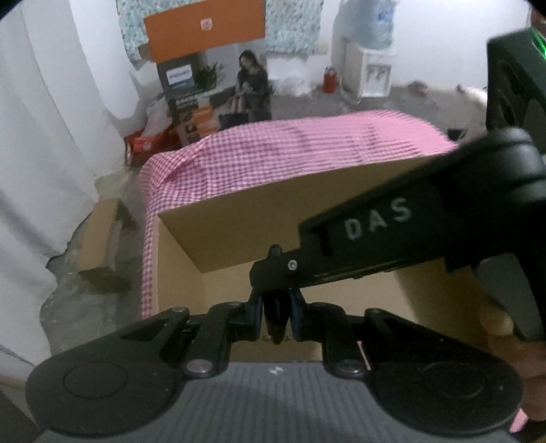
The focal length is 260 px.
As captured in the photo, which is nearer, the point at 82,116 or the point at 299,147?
the point at 299,147

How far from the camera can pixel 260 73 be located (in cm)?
90.1

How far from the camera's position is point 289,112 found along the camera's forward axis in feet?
4.353

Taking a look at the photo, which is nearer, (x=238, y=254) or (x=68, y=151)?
(x=238, y=254)

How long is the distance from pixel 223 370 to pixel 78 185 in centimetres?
123.7

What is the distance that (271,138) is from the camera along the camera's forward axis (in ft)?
1.343

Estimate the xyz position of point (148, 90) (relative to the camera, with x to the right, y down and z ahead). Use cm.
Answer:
(-81.9, -92.2, 130.5)

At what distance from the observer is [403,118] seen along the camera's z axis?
472 millimetres

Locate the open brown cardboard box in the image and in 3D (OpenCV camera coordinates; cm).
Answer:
[246, 235], at (-3.2, 0.2, 26.8)

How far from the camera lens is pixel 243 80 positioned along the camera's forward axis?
2.968 ft

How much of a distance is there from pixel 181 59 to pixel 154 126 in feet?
1.531

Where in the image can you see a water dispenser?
(369, 48)

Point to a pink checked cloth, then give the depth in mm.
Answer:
[290, 160], 399 mm

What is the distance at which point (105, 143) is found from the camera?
3.321 feet

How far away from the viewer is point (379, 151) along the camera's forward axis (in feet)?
1.322

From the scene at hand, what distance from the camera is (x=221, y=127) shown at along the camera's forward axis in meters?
1.043

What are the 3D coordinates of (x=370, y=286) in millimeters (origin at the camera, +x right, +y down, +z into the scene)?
(107, 60, 273)

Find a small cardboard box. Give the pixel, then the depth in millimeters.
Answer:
(102, 245), 672 millimeters

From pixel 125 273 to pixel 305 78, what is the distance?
5.019ft

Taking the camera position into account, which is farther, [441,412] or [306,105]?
[306,105]

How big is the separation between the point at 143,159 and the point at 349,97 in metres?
1.281
